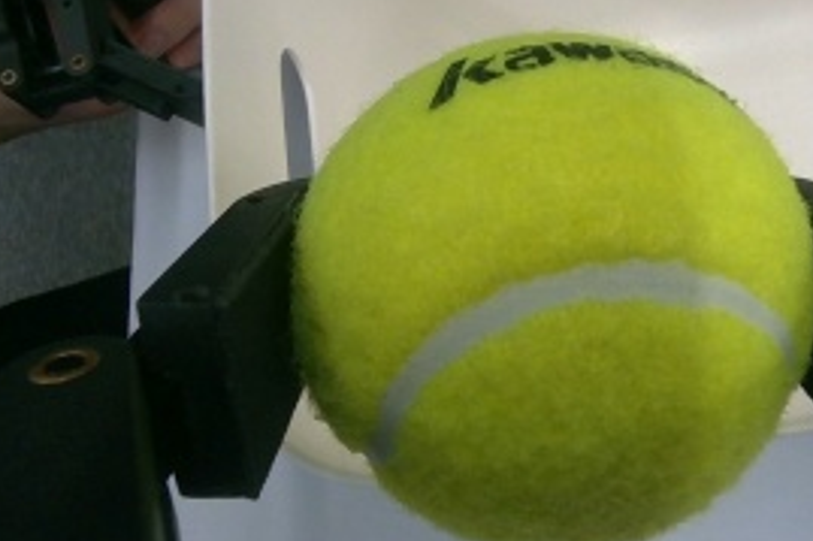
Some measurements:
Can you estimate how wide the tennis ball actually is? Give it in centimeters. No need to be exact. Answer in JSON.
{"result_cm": 6}
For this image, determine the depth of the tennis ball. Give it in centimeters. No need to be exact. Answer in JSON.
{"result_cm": 7}
